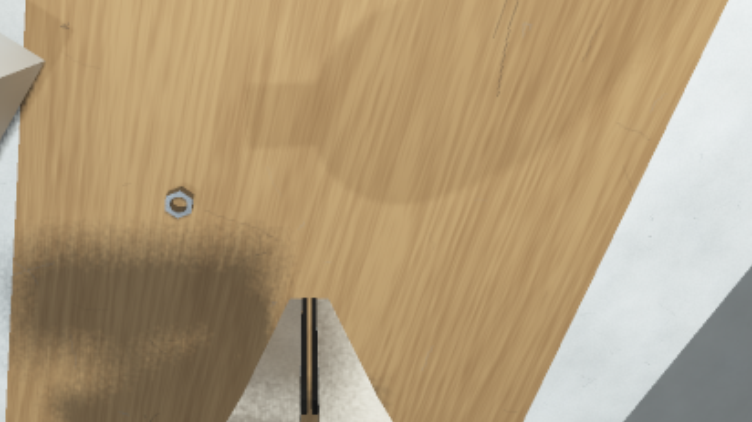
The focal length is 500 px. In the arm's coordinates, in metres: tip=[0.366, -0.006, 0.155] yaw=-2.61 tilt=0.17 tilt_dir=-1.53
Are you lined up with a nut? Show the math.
Nut: pixel (176, 209)
Going straight down, the gripper lands at: (292, 181)
Gap right in the image ≈ -0.043 m
Gap up in the image ≈ -0.008 m
Image right, in the arm's axes = (cos(yaw), sin(yaw)) = (cos(-2.61), sin(-2.61)) = (-0.862, -0.507)
Image up, in the arm's axes = (-sin(yaw), cos(yaw)) = (0.507, -0.862)
Move = gap right × image right + gap up × image up = -0.043 × (-0.862, -0.507) + (-0.008) × (0.507, -0.862) = (0.033, 0.029) m
Target = tip + move = (0.366, -0.006) + (0.033, 0.029) = (0.399, 0.023) m
Length of the move = √(0.033² + 0.029²) = 0.044 m
Lined up (within 0.02 m)? 0.044 ≥ 0.02, so no
